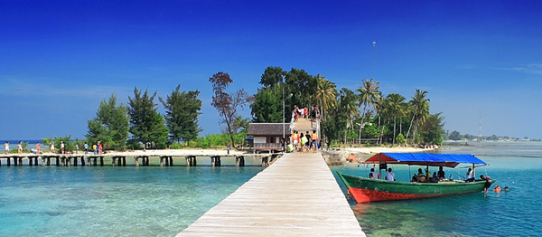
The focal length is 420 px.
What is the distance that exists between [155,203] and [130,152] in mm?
34607

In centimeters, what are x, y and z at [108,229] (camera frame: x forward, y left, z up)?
(1631, 625, -427)

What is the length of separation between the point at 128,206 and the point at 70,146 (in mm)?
36549

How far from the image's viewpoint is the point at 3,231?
16484mm

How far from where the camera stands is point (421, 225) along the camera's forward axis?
16781 mm

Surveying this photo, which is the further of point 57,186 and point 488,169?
point 488,169

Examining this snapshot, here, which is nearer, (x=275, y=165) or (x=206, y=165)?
(x=275, y=165)

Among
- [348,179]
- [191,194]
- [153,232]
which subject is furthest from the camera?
[191,194]

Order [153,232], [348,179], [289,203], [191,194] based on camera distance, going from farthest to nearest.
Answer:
[191,194] > [348,179] > [153,232] > [289,203]

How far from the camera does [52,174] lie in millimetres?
36781

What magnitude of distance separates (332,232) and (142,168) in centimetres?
3703

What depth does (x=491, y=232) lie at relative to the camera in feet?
53.2

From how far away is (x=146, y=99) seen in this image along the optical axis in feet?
196

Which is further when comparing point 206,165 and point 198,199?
point 206,165

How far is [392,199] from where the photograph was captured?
21438 millimetres

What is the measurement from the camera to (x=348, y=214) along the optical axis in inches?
350

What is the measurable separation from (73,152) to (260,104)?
85.6ft

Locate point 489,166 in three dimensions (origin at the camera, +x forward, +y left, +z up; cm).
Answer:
(4600, -2372, -526)

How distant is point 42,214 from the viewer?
19078 millimetres

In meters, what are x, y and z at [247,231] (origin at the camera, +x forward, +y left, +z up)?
(7.58, 0.41, -2.02)

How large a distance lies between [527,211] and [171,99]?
52.7 m

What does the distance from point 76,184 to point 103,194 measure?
5.85 metres

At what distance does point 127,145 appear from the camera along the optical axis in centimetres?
5856
